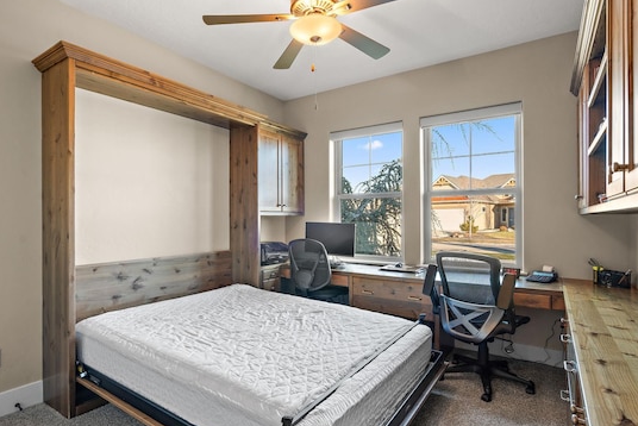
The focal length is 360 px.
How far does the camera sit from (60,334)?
231 centimetres

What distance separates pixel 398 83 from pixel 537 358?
2870 millimetres

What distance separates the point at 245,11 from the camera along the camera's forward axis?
8.72ft

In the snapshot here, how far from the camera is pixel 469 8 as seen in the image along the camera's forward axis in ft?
8.68

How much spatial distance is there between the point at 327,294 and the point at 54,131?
2.55 metres

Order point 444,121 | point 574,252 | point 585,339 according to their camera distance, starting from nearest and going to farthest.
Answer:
point 585,339 → point 574,252 → point 444,121

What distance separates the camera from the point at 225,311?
268 cm

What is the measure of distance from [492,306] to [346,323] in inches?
39.3

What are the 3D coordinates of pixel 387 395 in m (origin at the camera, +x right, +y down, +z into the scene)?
(0.34, 0.90, 1.79)

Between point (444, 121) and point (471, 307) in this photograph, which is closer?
point (471, 307)

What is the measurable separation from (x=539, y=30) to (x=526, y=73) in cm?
34

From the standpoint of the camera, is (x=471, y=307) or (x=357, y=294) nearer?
(x=471, y=307)

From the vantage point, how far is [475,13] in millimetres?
2704

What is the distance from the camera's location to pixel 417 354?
215 cm

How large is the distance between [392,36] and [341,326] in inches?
92.1

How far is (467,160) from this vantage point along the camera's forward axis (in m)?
3.58

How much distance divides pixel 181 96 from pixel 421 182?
2.40 m

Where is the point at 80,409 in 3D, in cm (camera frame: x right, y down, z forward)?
(-150, 124, 227)

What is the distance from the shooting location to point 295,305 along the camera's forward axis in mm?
2829

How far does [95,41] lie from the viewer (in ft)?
9.09

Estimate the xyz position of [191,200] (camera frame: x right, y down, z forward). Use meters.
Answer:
(-1.22, -0.12, 3.48)

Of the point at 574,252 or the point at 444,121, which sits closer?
the point at 574,252

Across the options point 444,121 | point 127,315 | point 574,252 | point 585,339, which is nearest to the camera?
point 585,339
